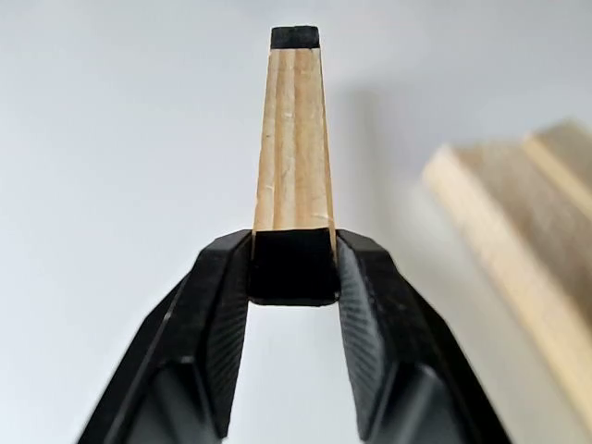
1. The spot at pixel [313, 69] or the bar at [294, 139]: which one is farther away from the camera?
The spot at pixel [313, 69].
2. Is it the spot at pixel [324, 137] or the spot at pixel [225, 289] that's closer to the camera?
The spot at pixel [225, 289].
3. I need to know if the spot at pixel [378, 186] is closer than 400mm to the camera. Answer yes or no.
Yes.
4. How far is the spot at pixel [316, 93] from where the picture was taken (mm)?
~131mm.
